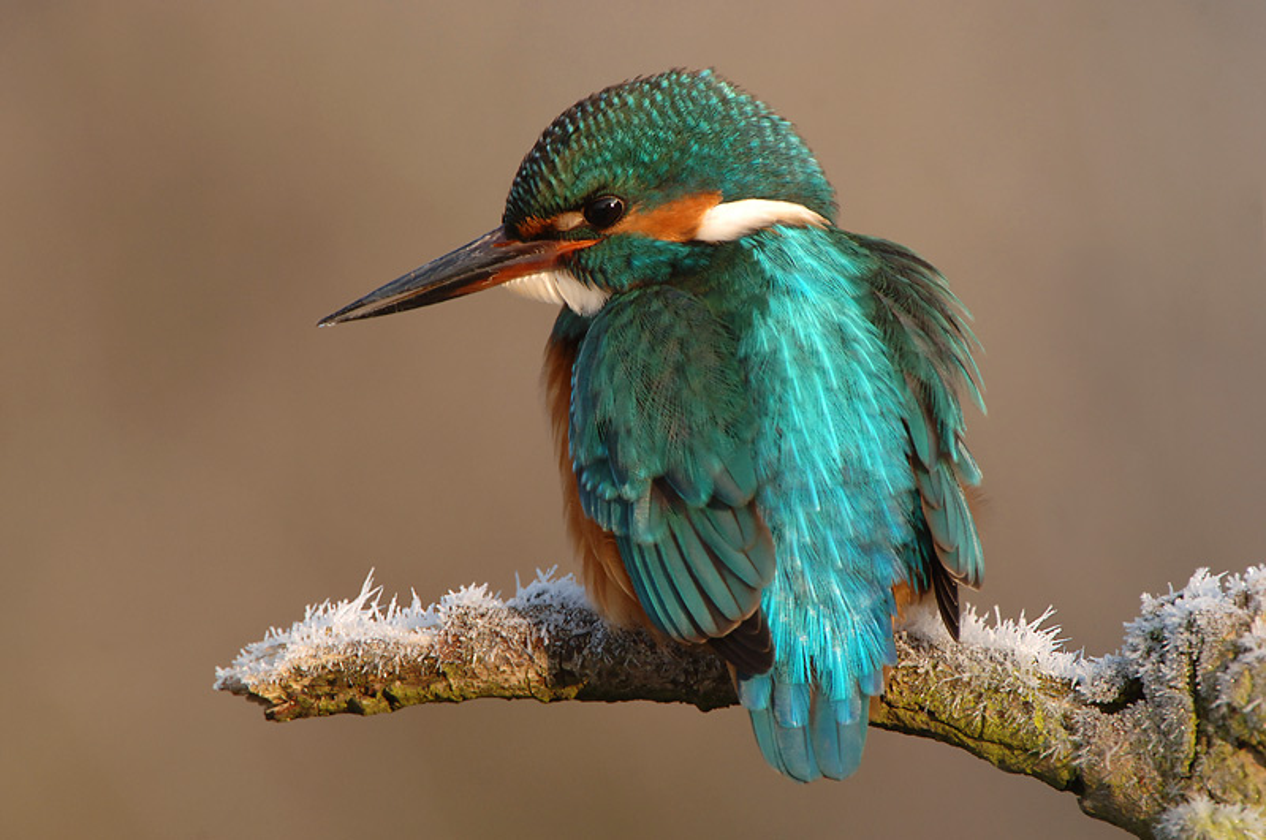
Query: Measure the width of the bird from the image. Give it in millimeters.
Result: 73 millimeters
